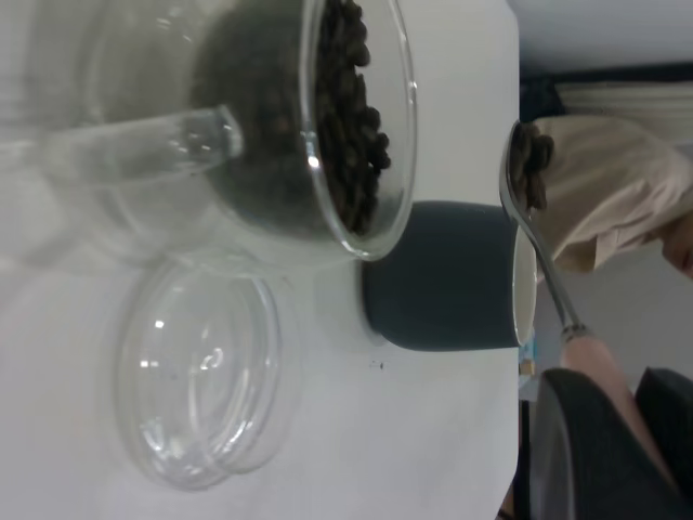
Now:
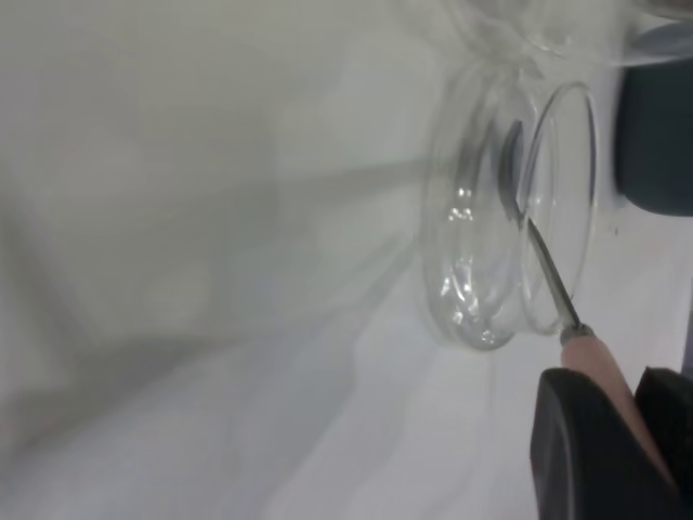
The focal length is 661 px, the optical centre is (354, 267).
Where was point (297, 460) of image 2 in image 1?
out of view
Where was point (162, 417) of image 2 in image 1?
out of view
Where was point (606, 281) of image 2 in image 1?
[377, 410]
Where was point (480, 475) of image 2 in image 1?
out of view
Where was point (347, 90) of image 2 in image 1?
out of view
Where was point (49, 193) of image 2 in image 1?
out of view
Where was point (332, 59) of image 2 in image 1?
out of view
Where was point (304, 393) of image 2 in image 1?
out of view
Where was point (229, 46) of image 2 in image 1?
out of view
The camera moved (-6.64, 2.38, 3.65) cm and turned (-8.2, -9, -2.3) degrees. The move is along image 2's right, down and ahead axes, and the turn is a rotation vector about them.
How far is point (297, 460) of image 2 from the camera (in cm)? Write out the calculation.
Same point in image 1: out of view, so can't triangulate
Depth by eye ~ 15.0 cm
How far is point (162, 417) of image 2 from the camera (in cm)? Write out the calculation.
Same point in image 1: out of view, so can't triangulate
Depth by eye ~ 11.4 cm
